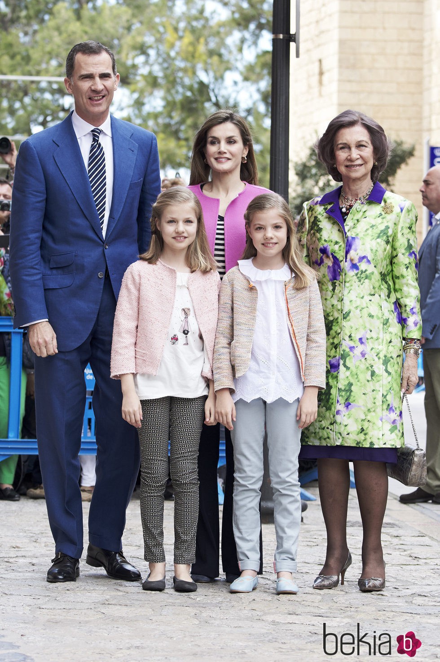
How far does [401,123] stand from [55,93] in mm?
17337

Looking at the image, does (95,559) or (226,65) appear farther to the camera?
(226,65)

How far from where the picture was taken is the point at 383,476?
14.6ft

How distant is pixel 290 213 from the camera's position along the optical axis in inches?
172

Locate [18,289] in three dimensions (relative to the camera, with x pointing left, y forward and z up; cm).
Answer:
(84, 441, 17)

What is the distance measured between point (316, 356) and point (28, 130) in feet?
105

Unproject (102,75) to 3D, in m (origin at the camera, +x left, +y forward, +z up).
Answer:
(0.50, 4.45, 1.08)

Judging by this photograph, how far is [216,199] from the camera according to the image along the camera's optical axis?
455 cm

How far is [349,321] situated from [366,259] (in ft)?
0.87

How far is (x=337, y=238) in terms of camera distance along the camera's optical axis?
4.46 meters

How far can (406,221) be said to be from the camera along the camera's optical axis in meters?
4.43

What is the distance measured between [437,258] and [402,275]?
2.84m

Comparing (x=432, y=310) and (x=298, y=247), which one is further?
(x=432, y=310)

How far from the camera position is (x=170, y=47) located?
3431 centimetres

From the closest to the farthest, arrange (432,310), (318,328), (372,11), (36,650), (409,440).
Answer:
(36,650) → (318,328) → (432,310) → (409,440) → (372,11)

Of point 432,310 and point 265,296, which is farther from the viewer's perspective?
point 432,310

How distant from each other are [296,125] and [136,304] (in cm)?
1924

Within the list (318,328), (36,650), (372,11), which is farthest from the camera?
(372,11)

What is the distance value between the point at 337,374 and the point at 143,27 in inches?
1331

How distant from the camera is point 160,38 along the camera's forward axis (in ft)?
116

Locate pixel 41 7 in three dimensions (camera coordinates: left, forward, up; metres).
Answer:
(6.77, 40.06, 12.24)

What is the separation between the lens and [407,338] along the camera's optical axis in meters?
4.39

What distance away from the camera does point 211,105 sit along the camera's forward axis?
33781mm
